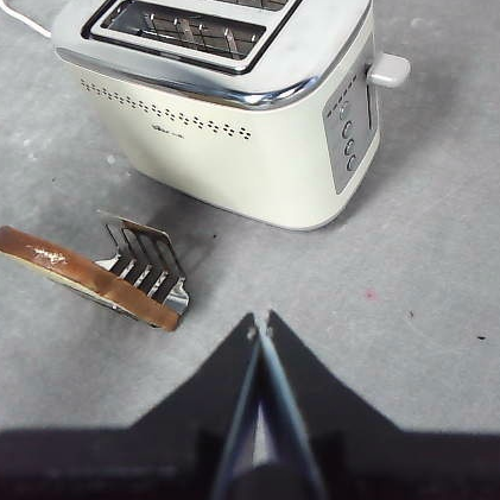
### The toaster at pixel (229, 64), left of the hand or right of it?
Left

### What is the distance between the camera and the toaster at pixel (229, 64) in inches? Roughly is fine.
Approximately 14 inches

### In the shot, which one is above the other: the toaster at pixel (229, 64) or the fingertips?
The toaster at pixel (229, 64)

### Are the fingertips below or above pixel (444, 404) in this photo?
Above

